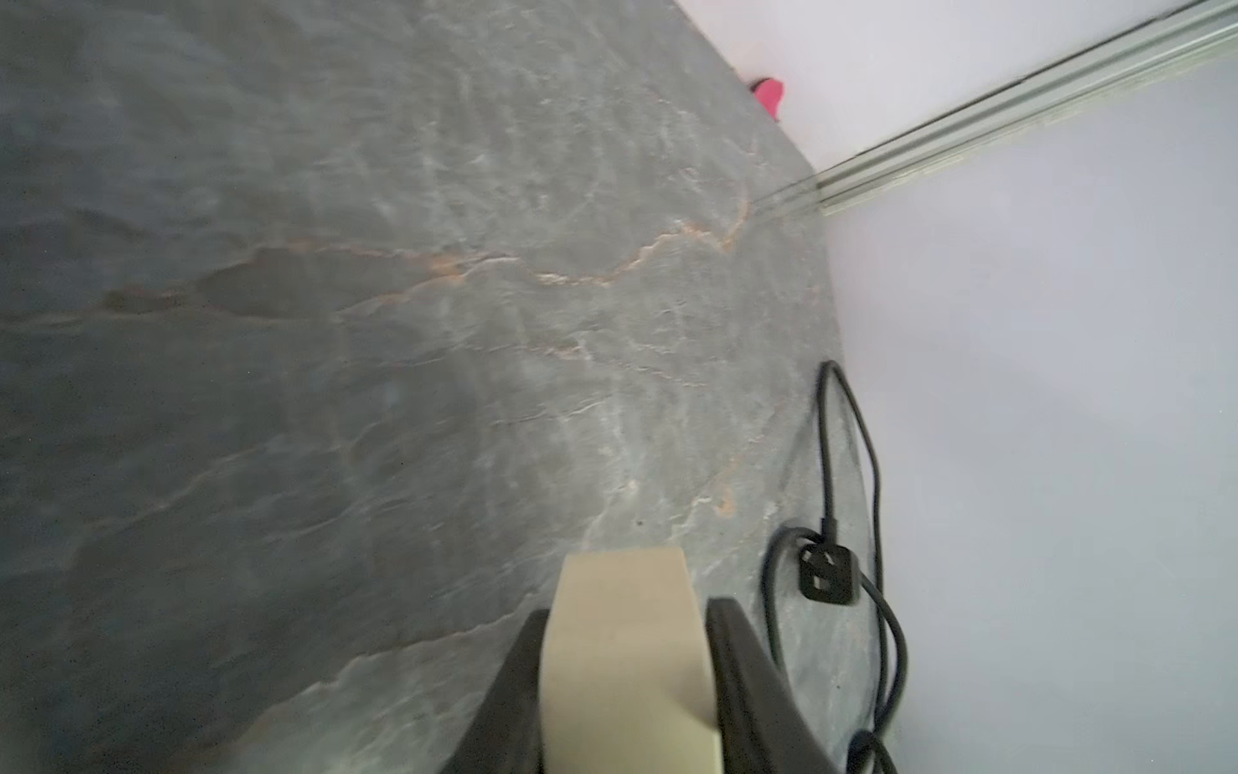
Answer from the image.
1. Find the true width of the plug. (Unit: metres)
0.041m
